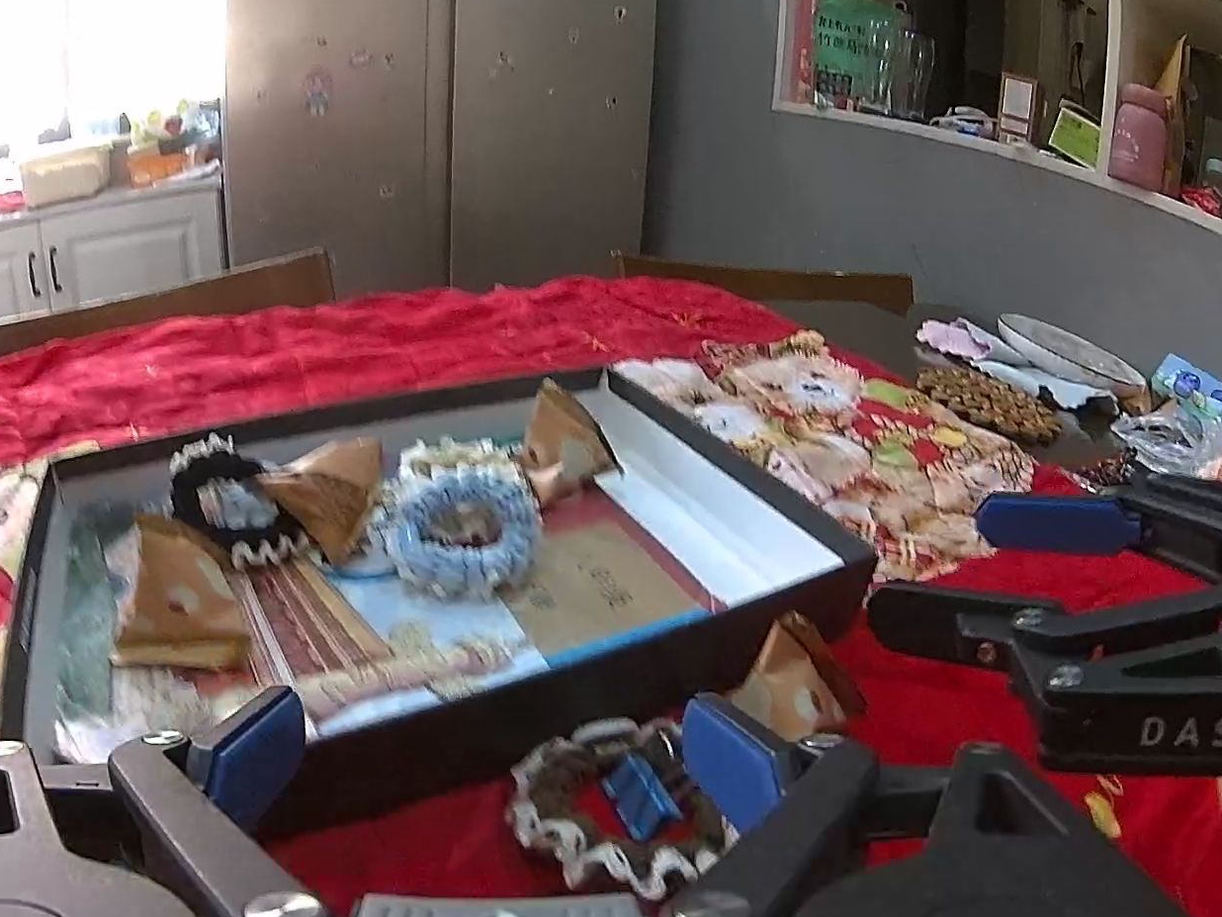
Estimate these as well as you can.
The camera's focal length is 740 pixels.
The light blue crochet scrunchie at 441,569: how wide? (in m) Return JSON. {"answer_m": 0.061}
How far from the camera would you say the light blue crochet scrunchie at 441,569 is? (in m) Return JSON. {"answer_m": 0.289}
